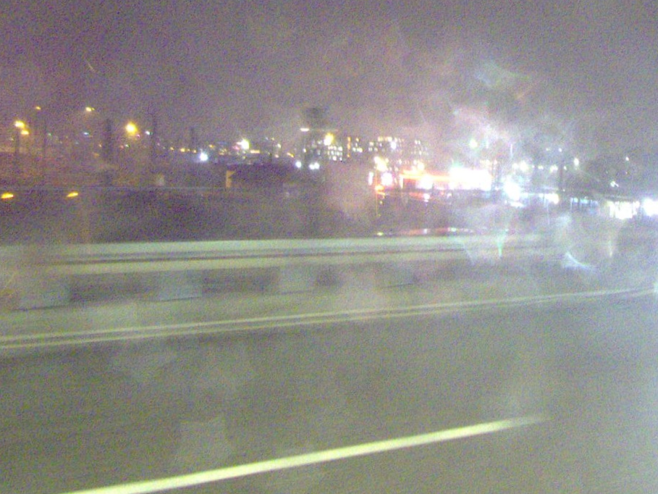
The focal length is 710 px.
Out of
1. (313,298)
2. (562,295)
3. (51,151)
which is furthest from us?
(51,151)

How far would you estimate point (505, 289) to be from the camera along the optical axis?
8925 mm

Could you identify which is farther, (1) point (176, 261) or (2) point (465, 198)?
(2) point (465, 198)

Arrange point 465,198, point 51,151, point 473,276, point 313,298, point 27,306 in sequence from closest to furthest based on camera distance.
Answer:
point 27,306 < point 313,298 < point 473,276 < point 465,198 < point 51,151

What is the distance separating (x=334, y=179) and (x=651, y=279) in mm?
5053

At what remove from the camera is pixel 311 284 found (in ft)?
28.9

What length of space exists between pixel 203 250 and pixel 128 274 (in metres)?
1.28

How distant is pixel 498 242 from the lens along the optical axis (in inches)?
367

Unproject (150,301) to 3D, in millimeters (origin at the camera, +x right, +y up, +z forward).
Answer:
(-1834, -534, 7858)

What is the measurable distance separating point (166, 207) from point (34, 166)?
1527 cm

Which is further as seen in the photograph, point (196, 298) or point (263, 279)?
point (263, 279)

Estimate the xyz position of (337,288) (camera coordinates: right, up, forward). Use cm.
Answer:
(12, -46, 850)

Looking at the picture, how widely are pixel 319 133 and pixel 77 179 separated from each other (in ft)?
41.8

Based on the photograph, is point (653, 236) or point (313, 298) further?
point (653, 236)

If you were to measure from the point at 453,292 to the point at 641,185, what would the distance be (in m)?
7.79

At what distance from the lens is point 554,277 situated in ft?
31.3

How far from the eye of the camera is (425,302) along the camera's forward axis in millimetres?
8253

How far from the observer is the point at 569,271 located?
9881 mm

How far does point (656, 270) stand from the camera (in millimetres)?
10161

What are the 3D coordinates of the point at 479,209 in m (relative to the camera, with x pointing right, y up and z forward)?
(2.75, 0.64, 12.75)

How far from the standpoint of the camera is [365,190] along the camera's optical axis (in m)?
11.9

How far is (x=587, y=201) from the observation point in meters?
13.7

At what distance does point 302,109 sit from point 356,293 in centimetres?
1453
